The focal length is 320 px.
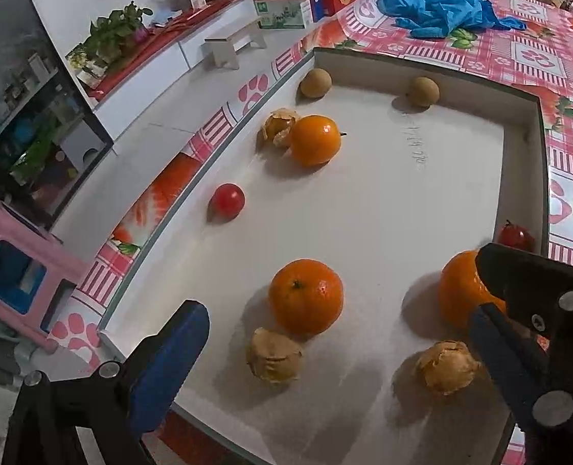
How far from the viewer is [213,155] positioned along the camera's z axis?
0.670ft

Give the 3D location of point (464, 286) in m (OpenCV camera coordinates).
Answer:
(0.080, 0.026, 0.126)

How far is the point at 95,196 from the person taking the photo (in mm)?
1170

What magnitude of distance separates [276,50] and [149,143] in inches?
32.29

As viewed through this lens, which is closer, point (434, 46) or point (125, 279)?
point (125, 279)

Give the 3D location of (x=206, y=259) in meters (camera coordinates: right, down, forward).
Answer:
(-0.053, 0.018, 0.204)

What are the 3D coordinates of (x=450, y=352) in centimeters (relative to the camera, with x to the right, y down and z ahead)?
(7.1, 5.5, 12.0)

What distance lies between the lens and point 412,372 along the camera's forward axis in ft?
0.45

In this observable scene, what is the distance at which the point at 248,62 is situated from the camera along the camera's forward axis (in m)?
1.47

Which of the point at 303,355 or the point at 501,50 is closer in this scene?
the point at 303,355

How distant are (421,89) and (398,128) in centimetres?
4.0

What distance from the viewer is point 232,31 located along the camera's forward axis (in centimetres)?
140.3

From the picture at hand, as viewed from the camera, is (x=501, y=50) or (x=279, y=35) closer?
(x=501, y=50)

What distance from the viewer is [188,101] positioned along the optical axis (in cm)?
137.3

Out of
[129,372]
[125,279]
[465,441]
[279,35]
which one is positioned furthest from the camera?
[279,35]

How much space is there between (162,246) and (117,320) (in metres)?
0.05

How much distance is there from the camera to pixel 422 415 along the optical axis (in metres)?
0.13

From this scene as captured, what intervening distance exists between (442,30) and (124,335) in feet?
1.45

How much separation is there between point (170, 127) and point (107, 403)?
4.637ft

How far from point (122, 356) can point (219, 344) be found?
5.8 cm

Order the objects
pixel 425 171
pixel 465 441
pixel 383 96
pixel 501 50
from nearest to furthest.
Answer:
pixel 465 441, pixel 425 171, pixel 383 96, pixel 501 50

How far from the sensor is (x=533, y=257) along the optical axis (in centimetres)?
6.7

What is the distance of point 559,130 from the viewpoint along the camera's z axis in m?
0.19
